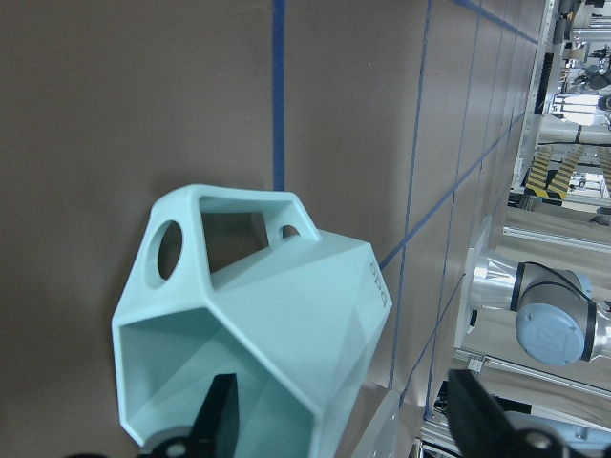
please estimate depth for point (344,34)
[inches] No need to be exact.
10

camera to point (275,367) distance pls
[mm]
121

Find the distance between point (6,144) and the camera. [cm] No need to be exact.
11

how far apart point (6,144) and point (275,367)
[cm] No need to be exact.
9

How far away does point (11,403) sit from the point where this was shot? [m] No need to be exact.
0.12

